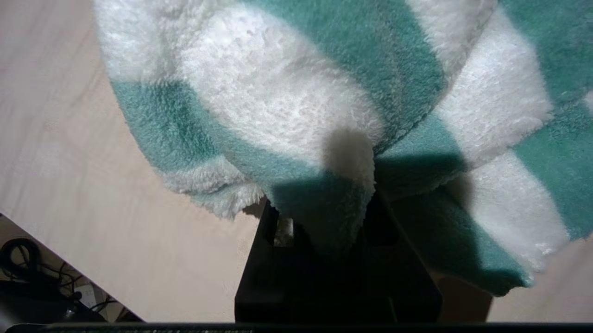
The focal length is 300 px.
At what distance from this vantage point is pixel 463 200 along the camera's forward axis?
12.2 cm

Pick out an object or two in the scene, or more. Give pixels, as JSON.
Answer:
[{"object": "cloth", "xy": [319, 138]}]

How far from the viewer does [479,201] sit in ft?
0.39

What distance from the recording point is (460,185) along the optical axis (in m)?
0.12

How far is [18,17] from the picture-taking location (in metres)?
0.16
